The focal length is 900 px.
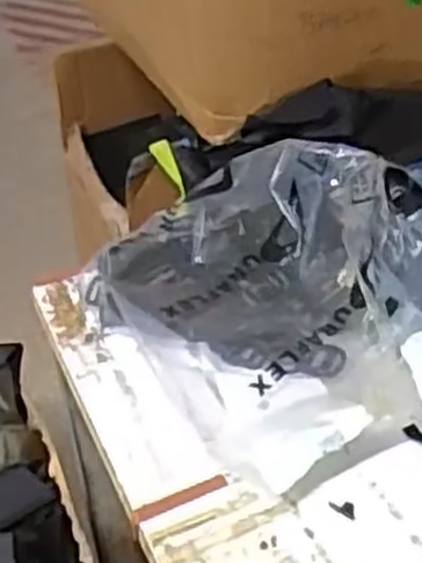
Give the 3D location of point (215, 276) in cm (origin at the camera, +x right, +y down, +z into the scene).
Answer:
(0.3, -0.4, 69.8)

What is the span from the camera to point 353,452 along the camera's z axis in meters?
0.613

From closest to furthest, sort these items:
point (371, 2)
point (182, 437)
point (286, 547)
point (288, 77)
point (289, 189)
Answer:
1. point (286, 547)
2. point (182, 437)
3. point (289, 189)
4. point (371, 2)
5. point (288, 77)

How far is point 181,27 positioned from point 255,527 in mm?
874

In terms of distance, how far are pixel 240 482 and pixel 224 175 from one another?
258mm

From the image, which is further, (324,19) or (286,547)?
(324,19)

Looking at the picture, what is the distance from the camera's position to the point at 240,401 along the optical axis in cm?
62.6

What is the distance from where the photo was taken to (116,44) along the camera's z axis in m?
1.445

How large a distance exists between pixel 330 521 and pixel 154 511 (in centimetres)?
11.1

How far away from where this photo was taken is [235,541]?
22.38 inches

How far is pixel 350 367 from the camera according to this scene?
2.109 ft

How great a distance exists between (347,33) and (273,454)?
0.749 m

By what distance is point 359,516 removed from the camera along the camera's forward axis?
575 millimetres

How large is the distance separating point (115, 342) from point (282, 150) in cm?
20.2

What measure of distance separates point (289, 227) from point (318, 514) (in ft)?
0.728

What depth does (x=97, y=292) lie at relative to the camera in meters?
0.725

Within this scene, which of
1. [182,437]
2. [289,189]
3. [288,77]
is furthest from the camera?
[288,77]

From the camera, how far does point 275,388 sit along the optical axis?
24.63 inches

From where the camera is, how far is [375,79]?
121.1 cm

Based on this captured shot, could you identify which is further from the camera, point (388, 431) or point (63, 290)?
point (63, 290)

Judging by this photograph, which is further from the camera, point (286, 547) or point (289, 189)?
point (289, 189)

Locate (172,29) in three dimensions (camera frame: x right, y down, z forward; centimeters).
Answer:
(-5.8, -37.1, 130.5)

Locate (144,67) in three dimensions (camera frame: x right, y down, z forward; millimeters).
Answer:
(-107, -342, 1423)
